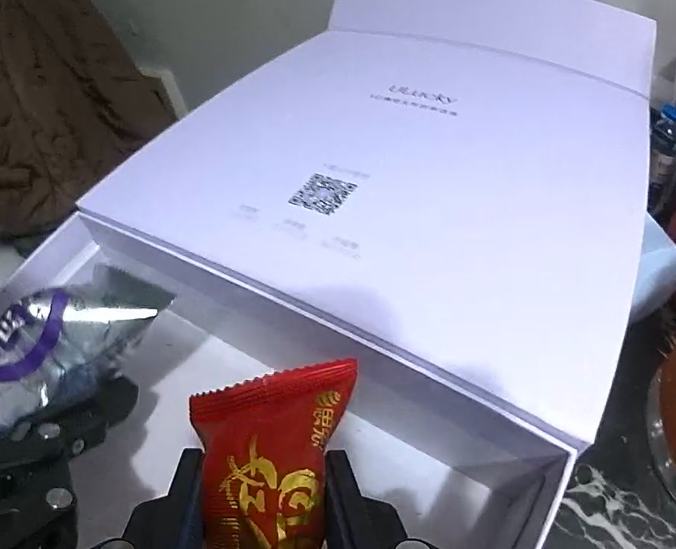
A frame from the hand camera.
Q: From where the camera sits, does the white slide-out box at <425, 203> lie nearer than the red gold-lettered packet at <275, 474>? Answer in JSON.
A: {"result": false}
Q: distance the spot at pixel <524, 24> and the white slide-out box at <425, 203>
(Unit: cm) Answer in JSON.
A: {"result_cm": 17.8}
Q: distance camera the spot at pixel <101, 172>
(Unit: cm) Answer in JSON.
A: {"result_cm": 62.2}
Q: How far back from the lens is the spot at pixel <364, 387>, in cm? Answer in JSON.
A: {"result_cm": 14.8}
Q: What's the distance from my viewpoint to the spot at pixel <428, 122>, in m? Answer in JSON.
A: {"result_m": 0.196}
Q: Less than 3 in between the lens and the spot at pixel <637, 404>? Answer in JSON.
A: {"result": false}
